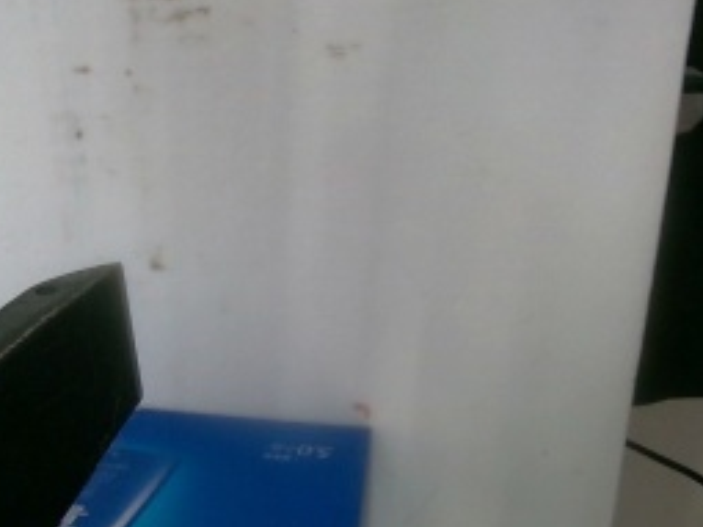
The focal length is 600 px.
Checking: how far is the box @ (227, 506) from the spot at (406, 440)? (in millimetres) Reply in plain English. My estimate is 110mm.
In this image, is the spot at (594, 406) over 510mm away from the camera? no
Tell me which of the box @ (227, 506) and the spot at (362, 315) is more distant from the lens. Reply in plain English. The spot at (362, 315), I'd say.
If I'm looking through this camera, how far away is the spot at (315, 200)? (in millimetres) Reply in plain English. Looks like 304mm.
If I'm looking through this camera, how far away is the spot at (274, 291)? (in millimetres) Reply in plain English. Its depth is about 318mm.
